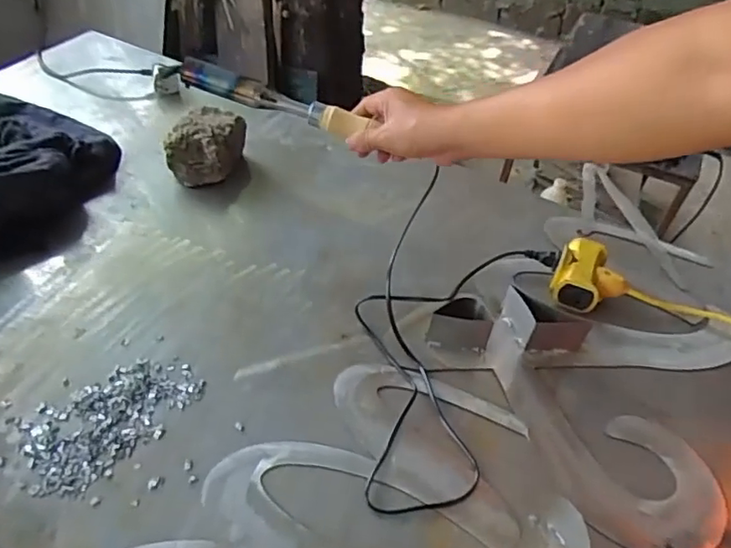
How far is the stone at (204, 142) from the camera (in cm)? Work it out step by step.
Endpoints: (163, 146), (244, 146)
Physical size ≈ 11.5 cm
Size in pixels = 244 - 163 = 81 px
Focal length ≈ 570 px
Depth = focal length · physical size / size in pixels = 570 · 11.5 / 81 = 80.9 cm
